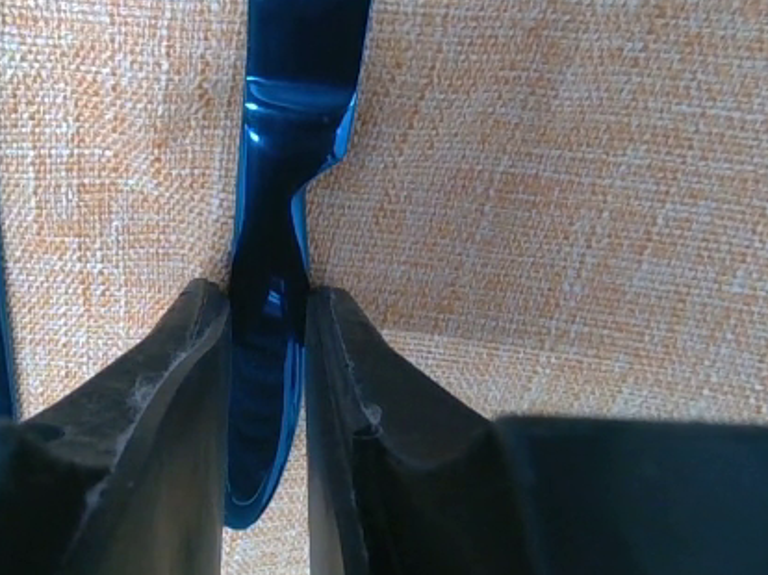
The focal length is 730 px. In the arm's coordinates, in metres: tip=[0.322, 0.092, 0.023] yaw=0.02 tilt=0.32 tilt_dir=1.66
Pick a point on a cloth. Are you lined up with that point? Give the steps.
Cloth: at (603, 201)
Where the gripper would land: (270, 295)
Error right in the image ≈ 0.064 m
Error up in the image ≈ 0.021 m
Image right, in the arm's axes = (cos(yaw), sin(yaw)) = (cos(0.02), sin(0.02)) = (1.000, 0.020)
Image up, in the arm's axes = (-sin(yaw), cos(yaw)) = (-0.020, 1.000)
Move = error right × image right + error up × image up = 0.064 × (1.000, 0.020) + 0.021 × (-0.020, 1.000) = (0.064, 0.022) m
Target = tip + move = (0.322, 0.092) + (0.064, 0.022) = (0.386, 0.114) m
Distance to move = √(0.064² + 0.022²) = 0.068 m
Lined up (within 0.02 m)? 0.068 ≥ 0.02, so no
